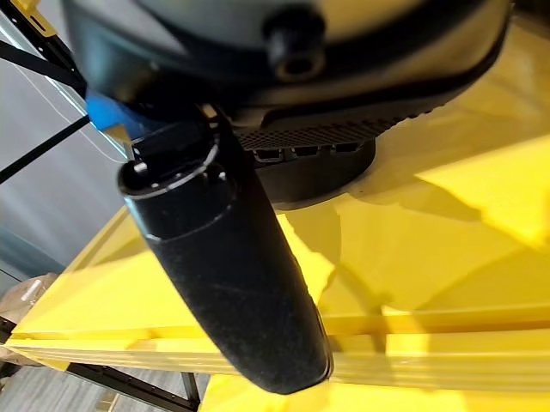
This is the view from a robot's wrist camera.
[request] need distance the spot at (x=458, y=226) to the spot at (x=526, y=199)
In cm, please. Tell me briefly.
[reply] Looks like 3.0 centimeters.
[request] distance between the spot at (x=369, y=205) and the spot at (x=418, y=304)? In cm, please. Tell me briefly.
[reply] Just about 6.4 centimeters.
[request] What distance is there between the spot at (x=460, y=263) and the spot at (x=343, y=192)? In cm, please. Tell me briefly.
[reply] Approximately 8.0 centimeters.
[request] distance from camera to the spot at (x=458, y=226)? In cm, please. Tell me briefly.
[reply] 12.3 centimeters.
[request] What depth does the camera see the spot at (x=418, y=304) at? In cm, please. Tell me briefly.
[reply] Roughly 10.8 centimeters from the viewpoint.
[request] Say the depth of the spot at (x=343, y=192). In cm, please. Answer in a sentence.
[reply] I'd estimate 17.4 centimeters.
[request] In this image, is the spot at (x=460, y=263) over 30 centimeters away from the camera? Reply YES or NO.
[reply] NO
